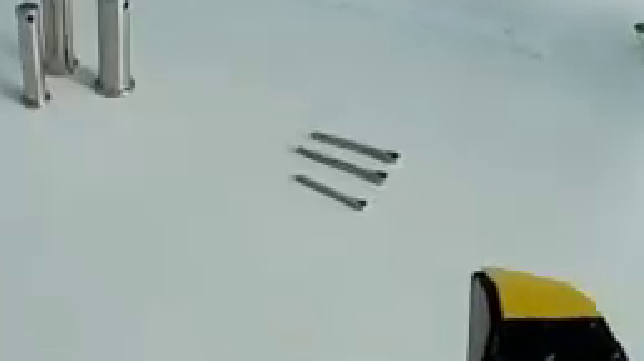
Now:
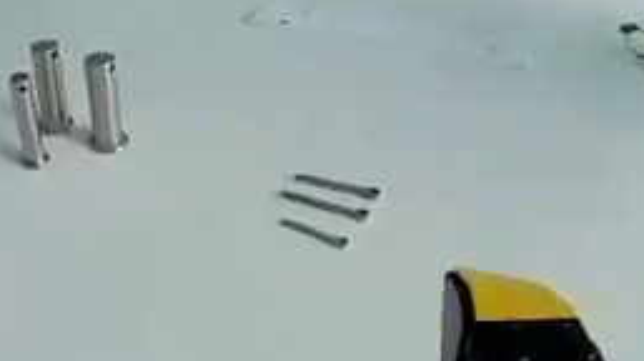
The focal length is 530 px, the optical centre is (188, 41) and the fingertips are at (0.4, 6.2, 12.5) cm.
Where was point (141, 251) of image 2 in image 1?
[146, 200]
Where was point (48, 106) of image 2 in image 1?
[54, 44]
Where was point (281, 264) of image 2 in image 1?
[295, 224]
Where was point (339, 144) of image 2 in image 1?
[354, 110]
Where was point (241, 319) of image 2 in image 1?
[252, 278]
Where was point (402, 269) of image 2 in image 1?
[420, 238]
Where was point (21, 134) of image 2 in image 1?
[24, 70]
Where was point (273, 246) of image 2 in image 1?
[286, 203]
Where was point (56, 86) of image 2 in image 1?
[64, 23]
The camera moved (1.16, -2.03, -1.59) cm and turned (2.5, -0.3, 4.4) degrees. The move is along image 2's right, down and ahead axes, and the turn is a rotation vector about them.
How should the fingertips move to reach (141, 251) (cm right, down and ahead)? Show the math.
Same point in image 1: (146, 200)
Lens distortion: too large to triangulate
Depth by eye ≈ 25.9 cm
Right of the camera ≈ -2.4 cm
Down from the camera ≈ 10.9 cm
Offset = (right, down, depth) − fingertips = (-2.4, 10.9, 25.9) − (0.4, 6.2, 12.5) = (-2.8, 4.7, 13.4) cm
Between the fingers? no
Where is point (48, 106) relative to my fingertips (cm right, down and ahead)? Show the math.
Same point in image 1: (54, 44)
Lens distortion: small
Corrected for the turn = (54, 44) rotated by (-2.5, 0.3, -4.4) degrees = (58, 77)
Shift in y = 77 − 106 = -29 px
Pixels from centre = 77 − 41 = 36 px
Depth = (focal length × move down − pixels from centre × move ahead) / shift = (530 × (-2.03) − 36 × (-1.59)) / (-29) = (-1075.9 − (-57.24)) / (-29) = -1018.66 / (-29) = 35.1 cm
Right of the camera ≈ -9.6 cm
Down from the camera ≈ 4.4 cm
Offset = (right, down, depth) − fingertips = (-9.6, 4.4, 35.1) − (0.4, 6.2, 12.5) = (-10.0, -1.8, 22.6) cm
Between the fingers? no
